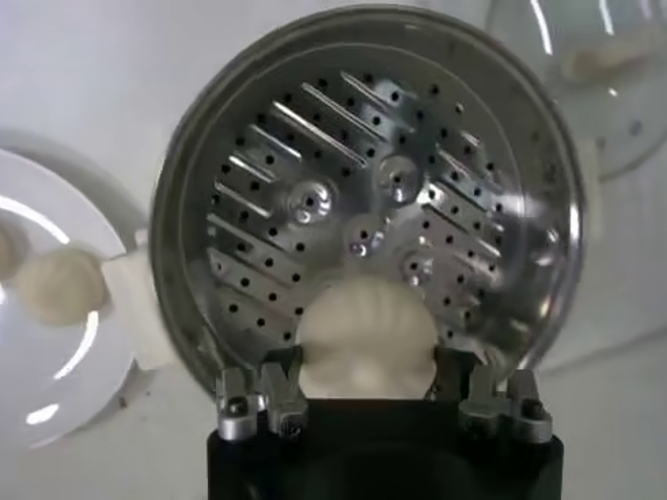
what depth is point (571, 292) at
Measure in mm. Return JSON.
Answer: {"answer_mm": 312}
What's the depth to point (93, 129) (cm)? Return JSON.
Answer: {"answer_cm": 44.0}
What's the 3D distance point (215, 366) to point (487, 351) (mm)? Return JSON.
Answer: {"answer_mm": 205}
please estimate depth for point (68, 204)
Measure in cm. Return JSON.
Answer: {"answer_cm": 43.4}
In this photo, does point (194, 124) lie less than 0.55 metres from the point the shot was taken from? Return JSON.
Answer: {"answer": true}
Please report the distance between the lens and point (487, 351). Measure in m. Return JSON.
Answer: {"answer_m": 0.345}
